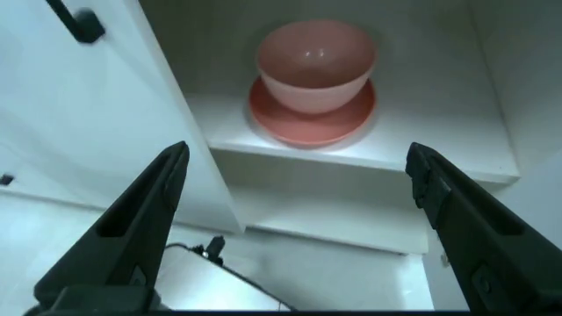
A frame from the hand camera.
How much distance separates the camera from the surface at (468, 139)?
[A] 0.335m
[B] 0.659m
A
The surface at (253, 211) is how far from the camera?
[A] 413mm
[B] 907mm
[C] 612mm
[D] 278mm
C
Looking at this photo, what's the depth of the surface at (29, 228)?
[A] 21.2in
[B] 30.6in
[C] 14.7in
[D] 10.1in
B
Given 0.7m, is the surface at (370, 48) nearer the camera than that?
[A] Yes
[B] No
A
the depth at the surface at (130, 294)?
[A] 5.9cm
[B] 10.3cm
A
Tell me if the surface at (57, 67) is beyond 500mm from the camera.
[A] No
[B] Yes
A
